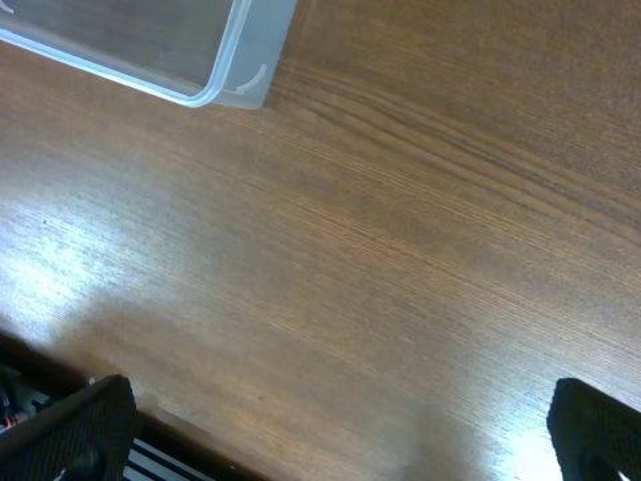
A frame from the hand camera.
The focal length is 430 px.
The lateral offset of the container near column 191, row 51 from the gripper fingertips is 12.2 centimeters left.
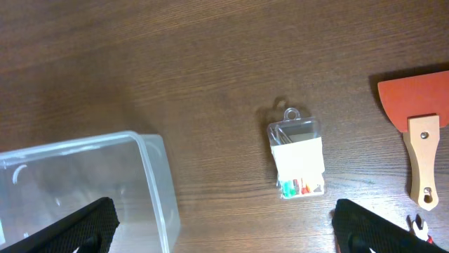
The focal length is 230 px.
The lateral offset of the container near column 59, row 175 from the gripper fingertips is 29.1 centimeters left.
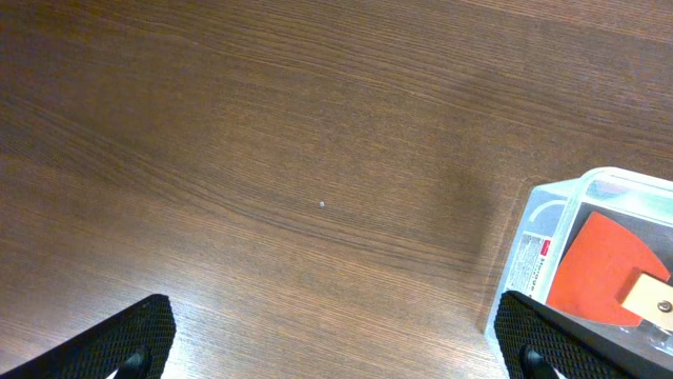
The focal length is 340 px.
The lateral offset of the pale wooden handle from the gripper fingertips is 26.5 centimeters right.
